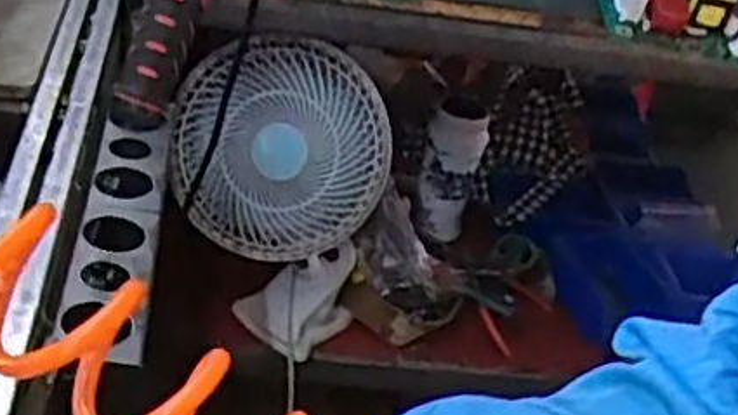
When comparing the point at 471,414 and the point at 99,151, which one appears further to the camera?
the point at 99,151

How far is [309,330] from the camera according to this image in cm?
109.7

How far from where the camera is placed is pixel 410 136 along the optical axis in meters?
1.326

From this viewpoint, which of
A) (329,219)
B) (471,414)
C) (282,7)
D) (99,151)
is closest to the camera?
(471,414)

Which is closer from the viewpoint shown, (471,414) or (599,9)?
(471,414)

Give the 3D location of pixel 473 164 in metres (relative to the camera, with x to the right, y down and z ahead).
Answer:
(0.125, -0.051, 1.277)

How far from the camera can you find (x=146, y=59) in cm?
73.4

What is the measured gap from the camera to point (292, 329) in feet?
3.522

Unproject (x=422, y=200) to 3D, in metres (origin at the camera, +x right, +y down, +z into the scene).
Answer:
(0.065, -0.007, 1.288)

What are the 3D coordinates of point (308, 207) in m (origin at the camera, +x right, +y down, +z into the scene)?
(-0.058, 0.001, 0.970)

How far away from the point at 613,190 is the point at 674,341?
100.6 cm

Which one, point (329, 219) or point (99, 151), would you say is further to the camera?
point (329, 219)

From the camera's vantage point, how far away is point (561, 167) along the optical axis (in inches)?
53.17

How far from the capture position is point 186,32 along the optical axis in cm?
73.7

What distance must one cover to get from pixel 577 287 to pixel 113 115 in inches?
24.94

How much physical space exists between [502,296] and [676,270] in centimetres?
19.8

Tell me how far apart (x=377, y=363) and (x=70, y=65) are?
0.522 meters

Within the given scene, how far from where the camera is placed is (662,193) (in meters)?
1.383

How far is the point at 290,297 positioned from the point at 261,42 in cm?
27.7

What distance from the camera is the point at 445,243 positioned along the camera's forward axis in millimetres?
1305

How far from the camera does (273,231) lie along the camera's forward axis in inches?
38.66

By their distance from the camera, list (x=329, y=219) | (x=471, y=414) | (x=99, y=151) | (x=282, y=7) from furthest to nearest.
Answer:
(x=329, y=219), (x=282, y=7), (x=99, y=151), (x=471, y=414)

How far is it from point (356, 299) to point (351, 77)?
0.892 ft
